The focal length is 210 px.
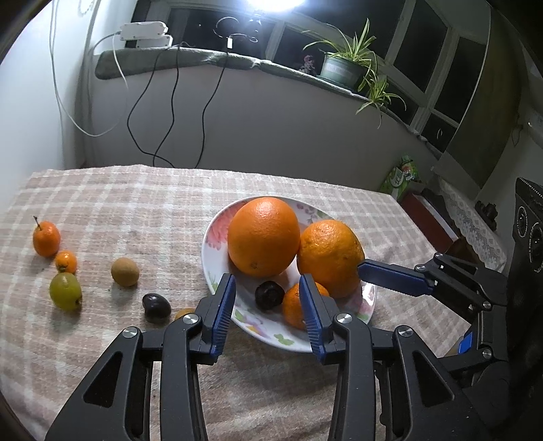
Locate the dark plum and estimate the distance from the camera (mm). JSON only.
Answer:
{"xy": [269, 294], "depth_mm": 160}

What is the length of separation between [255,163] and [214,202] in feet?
1.325

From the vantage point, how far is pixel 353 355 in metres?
0.057

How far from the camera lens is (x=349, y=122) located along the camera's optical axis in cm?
60.0

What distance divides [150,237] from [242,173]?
188 millimetres

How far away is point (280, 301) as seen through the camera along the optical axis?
16.2 cm

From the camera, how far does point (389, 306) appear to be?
0.212m

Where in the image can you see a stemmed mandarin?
(46, 238)

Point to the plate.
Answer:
(217, 271)

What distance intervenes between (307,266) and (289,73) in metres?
0.523

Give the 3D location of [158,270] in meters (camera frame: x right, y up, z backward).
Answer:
(-0.101, -0.042, -0.172)

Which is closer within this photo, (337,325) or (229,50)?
(337,325)

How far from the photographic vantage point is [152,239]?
0.631 ft

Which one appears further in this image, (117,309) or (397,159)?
(397,159)

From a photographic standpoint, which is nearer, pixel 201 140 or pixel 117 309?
pixel 117 309

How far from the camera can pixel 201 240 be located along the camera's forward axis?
0.697ft

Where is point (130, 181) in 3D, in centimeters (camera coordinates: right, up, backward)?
(-19.1, 6.1, -24.0)

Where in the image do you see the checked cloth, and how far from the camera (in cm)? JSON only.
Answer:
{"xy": [136, 204], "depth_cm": 21.7}

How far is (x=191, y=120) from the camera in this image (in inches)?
18.35

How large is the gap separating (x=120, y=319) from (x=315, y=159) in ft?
2.272

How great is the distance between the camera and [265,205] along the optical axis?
6.80 inches
